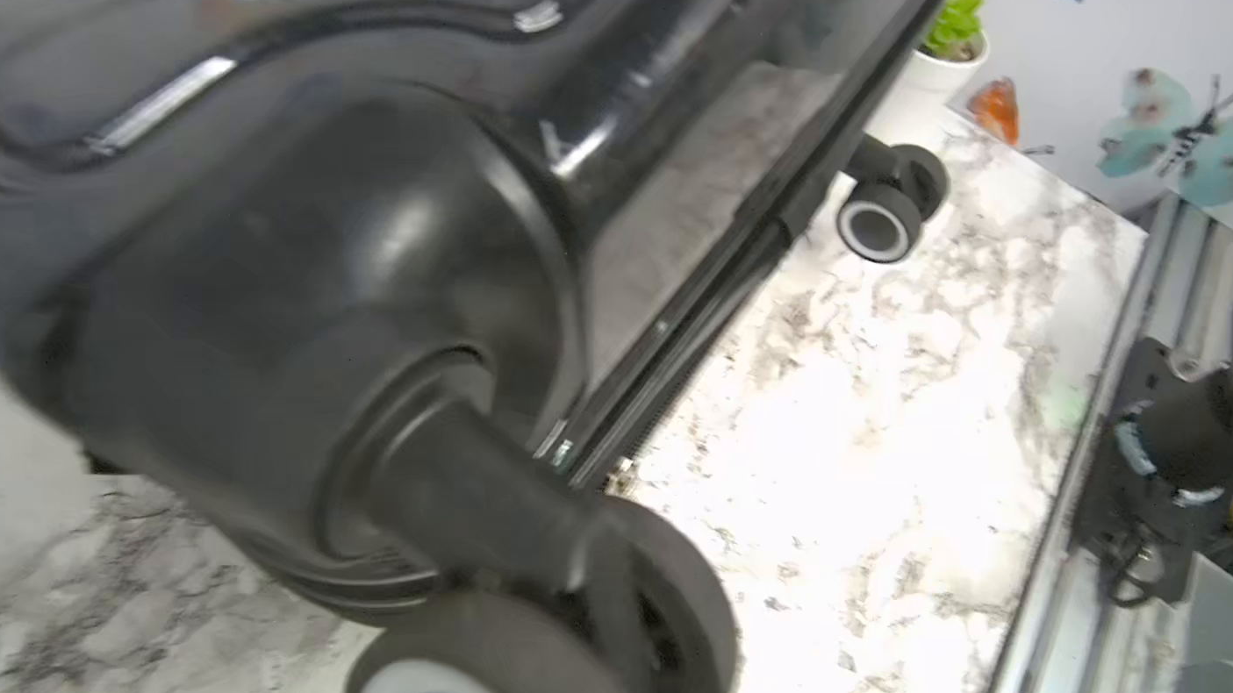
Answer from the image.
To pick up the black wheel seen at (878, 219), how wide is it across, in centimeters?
5.2
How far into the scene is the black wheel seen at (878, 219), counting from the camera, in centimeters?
37.4
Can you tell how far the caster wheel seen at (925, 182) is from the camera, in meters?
0.372
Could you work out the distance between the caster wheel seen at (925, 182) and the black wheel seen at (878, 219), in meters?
0.036
